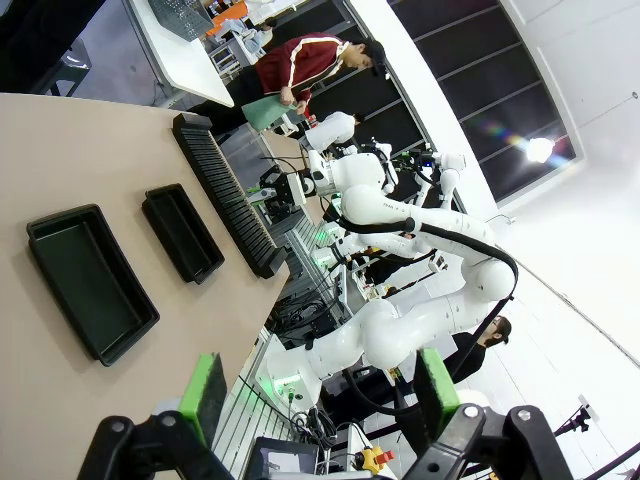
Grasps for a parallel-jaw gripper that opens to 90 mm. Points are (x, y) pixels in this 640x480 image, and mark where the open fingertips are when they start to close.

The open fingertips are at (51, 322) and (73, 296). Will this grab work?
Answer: Yes

